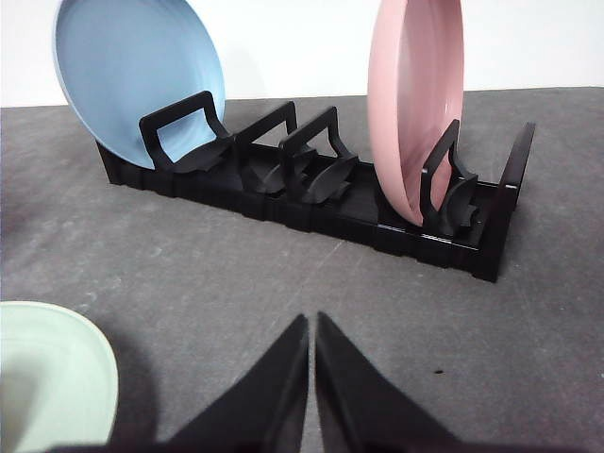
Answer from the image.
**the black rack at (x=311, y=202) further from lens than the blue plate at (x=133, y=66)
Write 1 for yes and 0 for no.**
0

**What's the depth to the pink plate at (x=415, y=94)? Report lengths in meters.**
~0.365 meters

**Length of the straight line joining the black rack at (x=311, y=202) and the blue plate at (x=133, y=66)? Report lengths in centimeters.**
~24.7 centimeters

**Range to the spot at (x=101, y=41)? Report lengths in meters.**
~0.414 meters

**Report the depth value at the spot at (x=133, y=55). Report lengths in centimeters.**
~44.6 centimeters

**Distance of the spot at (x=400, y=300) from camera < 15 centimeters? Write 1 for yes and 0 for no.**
0

